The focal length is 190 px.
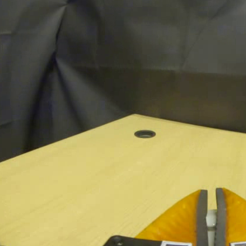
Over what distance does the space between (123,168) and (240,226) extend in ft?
0.94

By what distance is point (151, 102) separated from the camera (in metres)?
0.66

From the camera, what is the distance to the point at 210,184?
10.97 inches

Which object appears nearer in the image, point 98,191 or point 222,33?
point 98,191

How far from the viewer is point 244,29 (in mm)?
385

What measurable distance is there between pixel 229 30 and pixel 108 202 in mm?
550

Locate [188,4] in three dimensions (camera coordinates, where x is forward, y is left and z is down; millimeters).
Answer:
(452, -156, -412)

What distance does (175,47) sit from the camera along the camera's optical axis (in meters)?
0.53

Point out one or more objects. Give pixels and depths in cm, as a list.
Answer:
- table (96, 175): 33.1 cm
- teapot lid (210, 218): 9.1 cm

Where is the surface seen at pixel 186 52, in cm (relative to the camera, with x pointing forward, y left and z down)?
(51.0, -17.6, -24.2)

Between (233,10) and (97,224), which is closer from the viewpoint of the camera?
(97,224)

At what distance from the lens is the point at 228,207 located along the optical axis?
97mm

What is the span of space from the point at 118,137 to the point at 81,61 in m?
0.39

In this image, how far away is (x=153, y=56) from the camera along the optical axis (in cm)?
57.6

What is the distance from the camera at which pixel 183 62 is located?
1.733 feet

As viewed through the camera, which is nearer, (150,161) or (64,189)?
(64,189)

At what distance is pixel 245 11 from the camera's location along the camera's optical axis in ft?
1.19

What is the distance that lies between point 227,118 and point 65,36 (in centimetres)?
72.1
